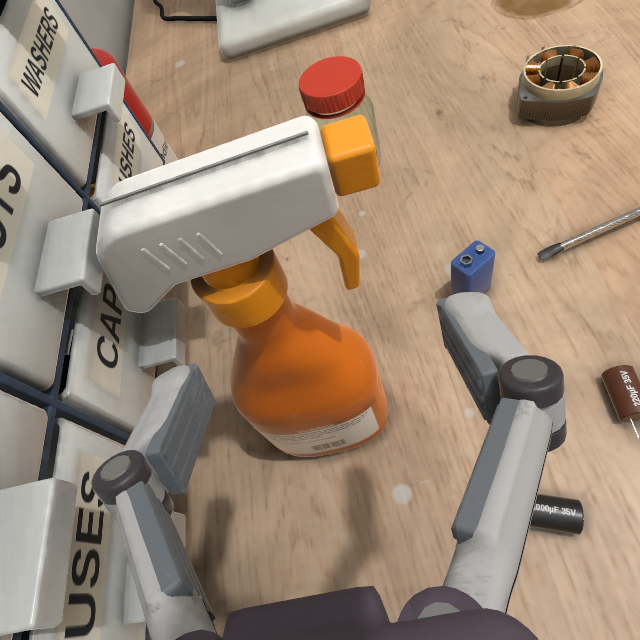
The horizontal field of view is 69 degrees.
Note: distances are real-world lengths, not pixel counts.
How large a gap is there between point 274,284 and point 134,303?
4.9cm

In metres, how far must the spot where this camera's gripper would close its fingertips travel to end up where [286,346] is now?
0.076

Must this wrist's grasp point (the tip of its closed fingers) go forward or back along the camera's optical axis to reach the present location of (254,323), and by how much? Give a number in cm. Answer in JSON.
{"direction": "forward", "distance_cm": 4.9}

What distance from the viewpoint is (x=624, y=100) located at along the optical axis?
40.4cm

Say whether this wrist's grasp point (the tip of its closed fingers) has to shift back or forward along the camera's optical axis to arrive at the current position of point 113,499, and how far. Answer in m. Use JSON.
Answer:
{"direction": "back", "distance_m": 0.029}

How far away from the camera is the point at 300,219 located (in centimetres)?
14.1

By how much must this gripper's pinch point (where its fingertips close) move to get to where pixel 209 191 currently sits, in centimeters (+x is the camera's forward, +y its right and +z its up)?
(0.3, -3.1, 5.0)

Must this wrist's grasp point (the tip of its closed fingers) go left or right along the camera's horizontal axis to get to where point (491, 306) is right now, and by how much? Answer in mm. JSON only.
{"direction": "right", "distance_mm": 44}

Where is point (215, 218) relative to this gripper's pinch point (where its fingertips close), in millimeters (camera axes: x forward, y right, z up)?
(7, -30, 43)

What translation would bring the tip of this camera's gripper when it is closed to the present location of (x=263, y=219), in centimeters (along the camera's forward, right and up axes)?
(1.0, -1.7, 4.4)

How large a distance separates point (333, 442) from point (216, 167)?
0.196m

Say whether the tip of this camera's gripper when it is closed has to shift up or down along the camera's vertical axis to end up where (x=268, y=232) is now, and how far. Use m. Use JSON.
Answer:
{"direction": "up", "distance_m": 0.041}

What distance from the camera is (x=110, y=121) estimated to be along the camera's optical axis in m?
0.221

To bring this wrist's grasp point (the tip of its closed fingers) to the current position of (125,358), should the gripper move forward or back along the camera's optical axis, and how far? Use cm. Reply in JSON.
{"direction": "forward", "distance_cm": 5.3}

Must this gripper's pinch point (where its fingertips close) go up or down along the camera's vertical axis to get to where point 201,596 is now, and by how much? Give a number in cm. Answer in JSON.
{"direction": "down", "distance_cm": 3.4}

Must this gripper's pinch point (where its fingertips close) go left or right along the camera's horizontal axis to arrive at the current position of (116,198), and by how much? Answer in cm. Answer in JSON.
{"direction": "left", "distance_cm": 6.1}

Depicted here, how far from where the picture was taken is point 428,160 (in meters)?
0.424

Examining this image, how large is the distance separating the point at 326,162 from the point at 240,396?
0.476 feet

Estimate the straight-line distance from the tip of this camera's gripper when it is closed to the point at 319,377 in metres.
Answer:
0.097

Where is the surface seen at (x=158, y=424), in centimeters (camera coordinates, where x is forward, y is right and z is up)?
(11.4, -3.9, -2.5)
